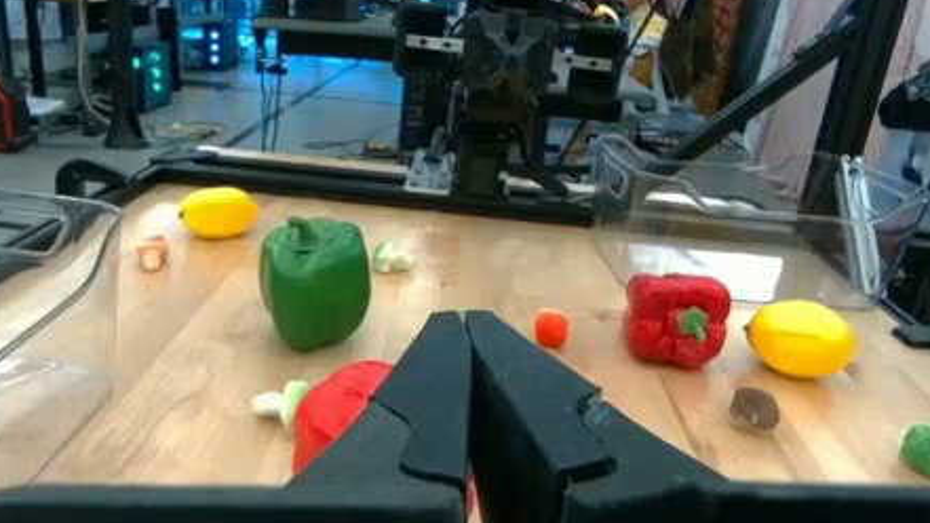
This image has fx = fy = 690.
Not the length, the width: how wide is the red pepper at column 675, row 302? (Unit: cm) Use a full sentence.

The physical width of the red pepper at column 675, row 302 comes out to 6.5 centimeters.

Any idea how wide the green pepper at column 315, row 258 is? (Unit: cm) Use a full sentence.

A grasp on the green pepper at column 315, row 258 requires a jaw opening of about 7.1 centimeters.

Work out how far the green pepper at column 315, row 258 is from the red pepper at column 675, row 302. (Unit: cm) Use a full sentence.

The distance of the green pepper at column 315, row 258 from the red pepper at column 675, row 302 is about 24.8 centimeters.

